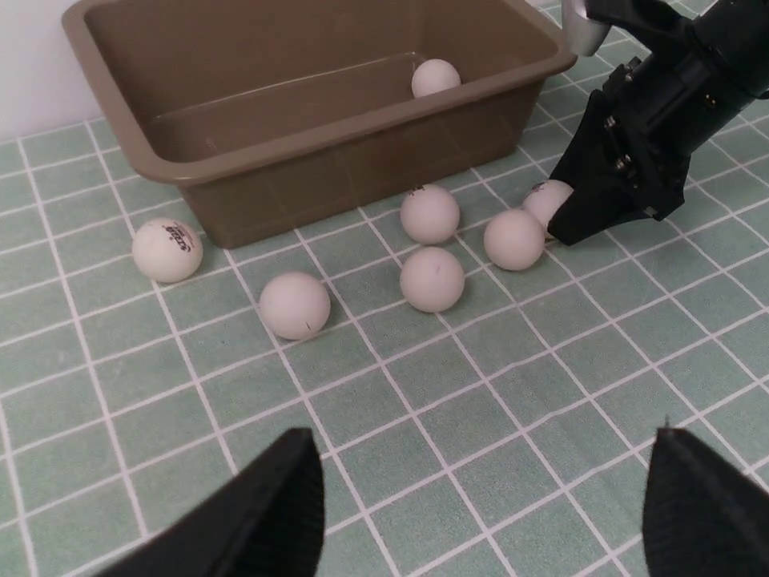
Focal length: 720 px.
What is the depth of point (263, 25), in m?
0.582
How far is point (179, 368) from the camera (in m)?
0.414
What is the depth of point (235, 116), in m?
0.581
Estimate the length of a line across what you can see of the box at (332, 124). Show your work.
Real span ~ 27.7 cm
Edges: (108, 124), (525, 124)
Span in the image = 525 - 108 = 417 px
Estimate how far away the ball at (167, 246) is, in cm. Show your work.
Real span ~ 3.9 cm
Edges: (161, 282), (173, 220)
Span in the image = sqrt((173 - 161)**2 + (282 - 220)**2) = 63 px
Depth = focal length * real span / span in the image = 720 * 3.9 / 63 = 44.6 cm
